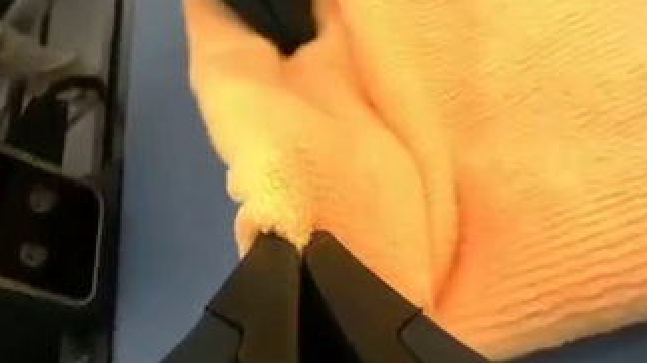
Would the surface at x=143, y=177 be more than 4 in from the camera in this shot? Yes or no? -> Yes
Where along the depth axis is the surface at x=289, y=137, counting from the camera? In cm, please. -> 12.1 cm
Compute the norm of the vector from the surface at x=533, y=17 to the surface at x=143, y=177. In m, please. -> 0.120 m
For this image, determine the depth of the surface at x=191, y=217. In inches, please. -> 7.0 in
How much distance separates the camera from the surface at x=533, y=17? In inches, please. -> 5.4 in
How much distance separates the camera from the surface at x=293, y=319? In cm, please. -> 7.4 cm
